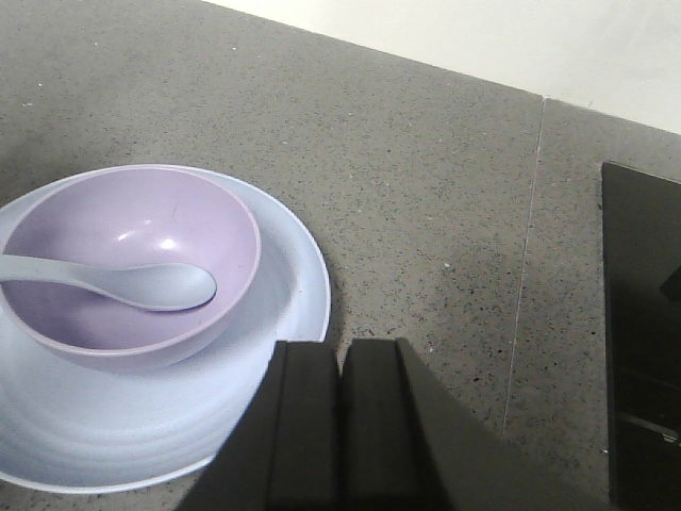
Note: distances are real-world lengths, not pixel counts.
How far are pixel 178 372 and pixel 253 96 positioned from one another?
0.306 metres

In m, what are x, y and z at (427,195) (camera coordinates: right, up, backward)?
(0.072, 0.036, -0.446)

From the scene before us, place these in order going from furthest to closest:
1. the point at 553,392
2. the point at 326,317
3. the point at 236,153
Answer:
the point at 236,153 → the point at 553,392 → the point at 326,317

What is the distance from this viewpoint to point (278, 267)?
35.2 cm

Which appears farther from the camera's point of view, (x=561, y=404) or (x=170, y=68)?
(x=170, y=68)

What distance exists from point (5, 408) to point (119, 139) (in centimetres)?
24.3

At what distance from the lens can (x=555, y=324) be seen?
0.370 metres

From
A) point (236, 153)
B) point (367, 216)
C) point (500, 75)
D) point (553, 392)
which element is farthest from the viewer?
point (500, 75)

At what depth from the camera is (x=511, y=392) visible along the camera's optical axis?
327mm

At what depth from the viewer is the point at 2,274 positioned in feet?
0.840

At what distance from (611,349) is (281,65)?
1.357 feet

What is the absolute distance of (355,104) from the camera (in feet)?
1.740

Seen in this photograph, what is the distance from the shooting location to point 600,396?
334 millimetres

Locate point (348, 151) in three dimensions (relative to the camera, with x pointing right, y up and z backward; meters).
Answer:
(0.006, 0.078, -0.474)

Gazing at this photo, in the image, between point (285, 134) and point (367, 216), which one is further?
point (285, 134)

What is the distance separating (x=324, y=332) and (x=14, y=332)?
176mm

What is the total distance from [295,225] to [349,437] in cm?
28.4

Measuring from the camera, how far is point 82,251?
32.5 cm

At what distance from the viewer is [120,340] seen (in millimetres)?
304

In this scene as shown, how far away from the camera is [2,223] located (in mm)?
333

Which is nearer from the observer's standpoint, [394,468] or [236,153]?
[394,468]

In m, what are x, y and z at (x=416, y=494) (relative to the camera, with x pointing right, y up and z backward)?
(0.010, -0.035, -0.072)

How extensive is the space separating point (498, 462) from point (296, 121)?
45.3 centimetres
